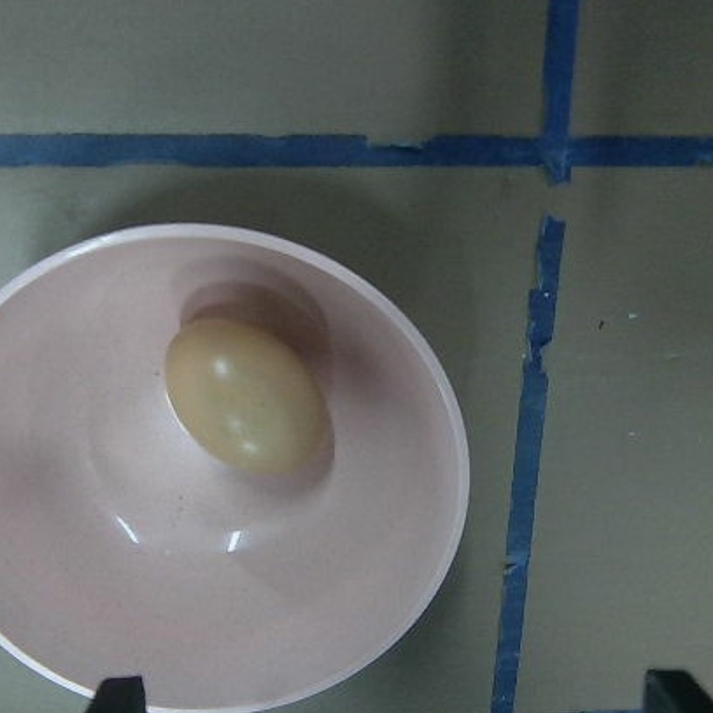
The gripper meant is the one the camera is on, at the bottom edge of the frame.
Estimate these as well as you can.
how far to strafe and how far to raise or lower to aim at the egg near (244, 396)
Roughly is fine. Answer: 1in to the left, 2in up
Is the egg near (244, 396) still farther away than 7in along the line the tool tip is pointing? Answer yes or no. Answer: No
